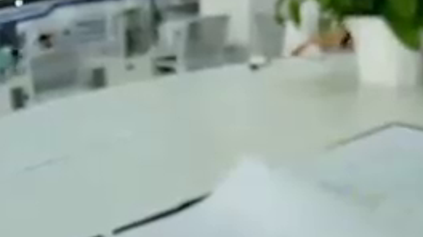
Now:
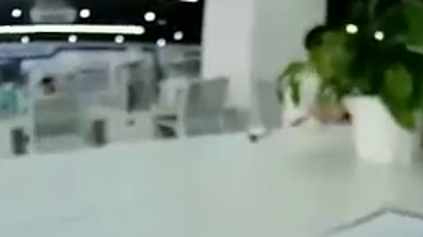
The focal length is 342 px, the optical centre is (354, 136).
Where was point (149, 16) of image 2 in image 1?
out of view
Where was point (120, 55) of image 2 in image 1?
[117, 3]
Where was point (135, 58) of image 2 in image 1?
[132, 5]
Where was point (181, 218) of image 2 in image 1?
[181, 141]
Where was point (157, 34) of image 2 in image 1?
out of view
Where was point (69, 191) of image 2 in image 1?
[68, 131]
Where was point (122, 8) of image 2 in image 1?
out of view
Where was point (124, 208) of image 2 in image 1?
[123, 139]
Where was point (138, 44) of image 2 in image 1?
out of view
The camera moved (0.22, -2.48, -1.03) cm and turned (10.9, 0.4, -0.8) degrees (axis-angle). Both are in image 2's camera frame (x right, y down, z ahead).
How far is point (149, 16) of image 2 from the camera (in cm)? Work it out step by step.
In image 1: out of view, so can't triangulate
Depth ≈ 447.8 cm
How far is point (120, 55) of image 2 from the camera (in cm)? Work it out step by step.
In image 1: (117, 3)
Lens distortion: too large to triangulate
Depth ≈ 410.4 cm
